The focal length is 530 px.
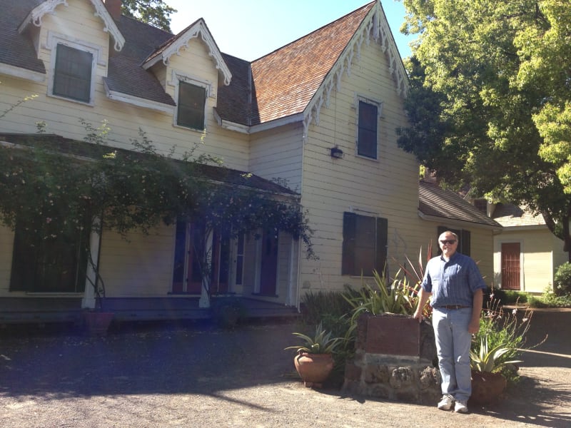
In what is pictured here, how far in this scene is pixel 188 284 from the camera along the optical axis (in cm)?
1345

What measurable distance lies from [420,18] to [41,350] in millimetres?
16806

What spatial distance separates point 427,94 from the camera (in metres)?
14.5

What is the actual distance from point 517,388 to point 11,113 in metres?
10.6

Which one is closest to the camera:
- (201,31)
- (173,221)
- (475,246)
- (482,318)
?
(482,318)

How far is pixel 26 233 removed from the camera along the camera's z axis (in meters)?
10.3

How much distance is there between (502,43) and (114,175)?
30.2 feet

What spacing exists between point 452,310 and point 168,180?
6302mm

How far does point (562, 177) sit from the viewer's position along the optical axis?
32.1ft

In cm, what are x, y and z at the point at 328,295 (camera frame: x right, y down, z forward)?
(105, 199, 1288)

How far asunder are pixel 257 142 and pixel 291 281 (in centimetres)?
410

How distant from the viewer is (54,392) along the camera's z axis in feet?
18.5

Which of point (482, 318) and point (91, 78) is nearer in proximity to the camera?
point (482, 318)

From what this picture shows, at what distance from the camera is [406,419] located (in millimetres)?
5215

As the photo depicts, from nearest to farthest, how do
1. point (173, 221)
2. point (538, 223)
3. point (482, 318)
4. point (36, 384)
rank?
point (36, 384) < point (482, 318) < point (173, 221) < point (538, 223)

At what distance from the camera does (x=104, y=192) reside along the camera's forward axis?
9.31 metres

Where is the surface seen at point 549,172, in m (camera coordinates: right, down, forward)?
(6.59, -1.02, 13.16)

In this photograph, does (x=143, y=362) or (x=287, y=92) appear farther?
(x=287, y=92)

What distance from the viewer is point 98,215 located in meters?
9.69

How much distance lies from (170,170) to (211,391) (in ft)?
17.2

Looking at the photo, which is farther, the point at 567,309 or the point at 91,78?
the point at 567,309

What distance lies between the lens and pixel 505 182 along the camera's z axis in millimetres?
13930

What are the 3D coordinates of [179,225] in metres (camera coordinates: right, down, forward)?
(-2.69, 0.30, 13.40)
